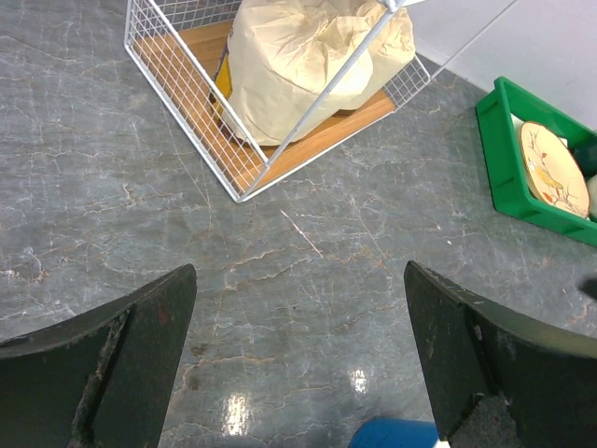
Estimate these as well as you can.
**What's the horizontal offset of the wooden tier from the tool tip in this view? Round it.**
14 centimetres to the left

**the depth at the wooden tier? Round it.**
37 centimetres

